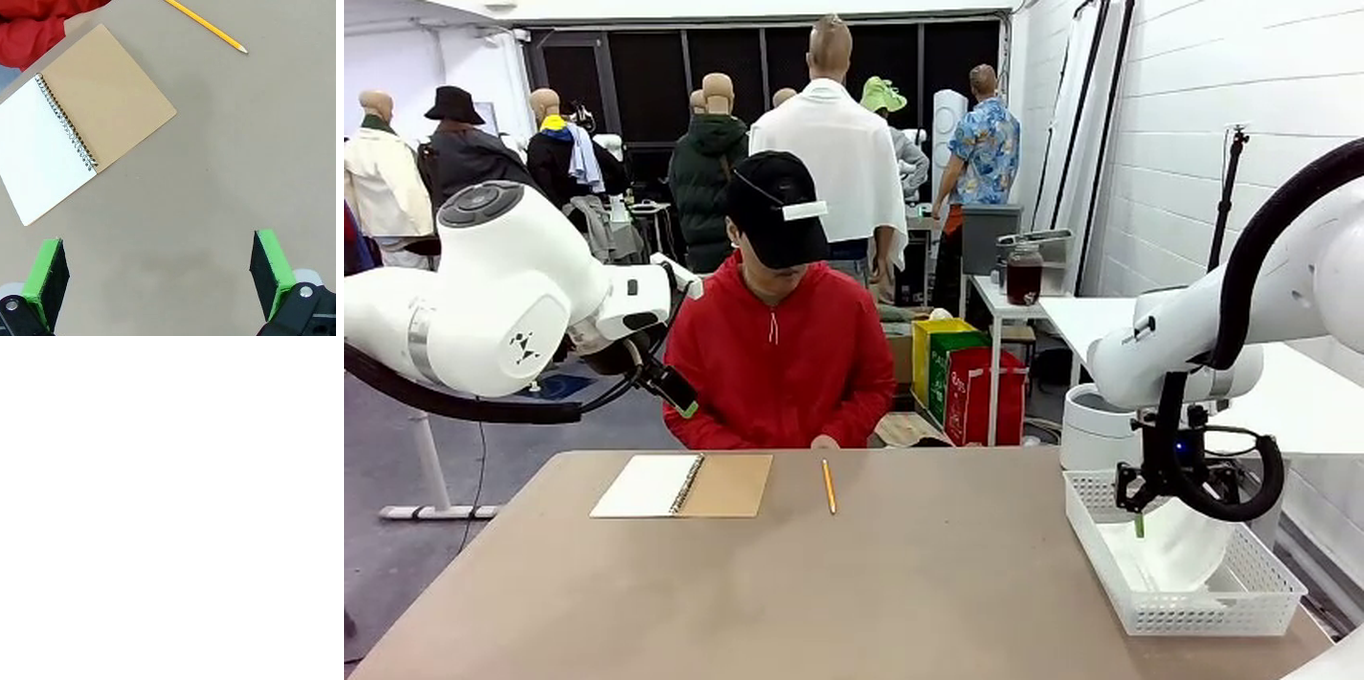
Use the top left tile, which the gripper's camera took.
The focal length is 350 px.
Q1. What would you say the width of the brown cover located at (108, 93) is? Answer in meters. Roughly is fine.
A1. 0.13 meters.

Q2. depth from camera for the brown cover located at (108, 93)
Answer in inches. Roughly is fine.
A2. 20 inches.

